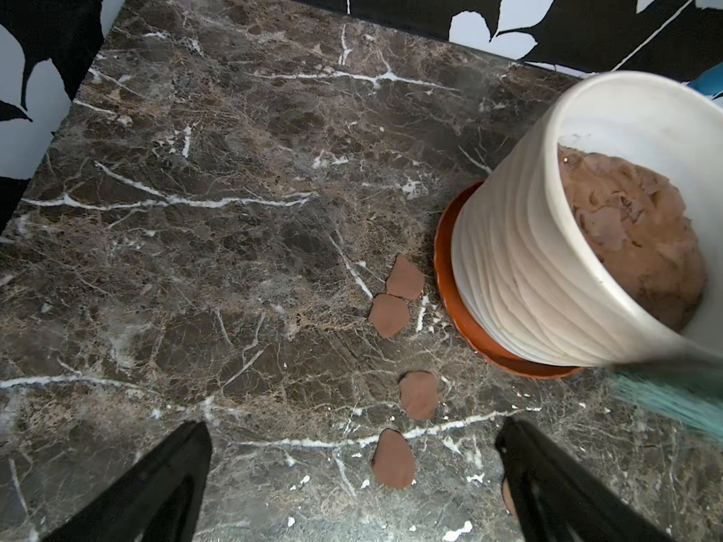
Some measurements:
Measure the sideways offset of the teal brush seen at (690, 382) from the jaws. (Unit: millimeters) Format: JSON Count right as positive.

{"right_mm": 190}

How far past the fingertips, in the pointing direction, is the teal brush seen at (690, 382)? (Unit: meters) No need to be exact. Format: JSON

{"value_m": 0.06}

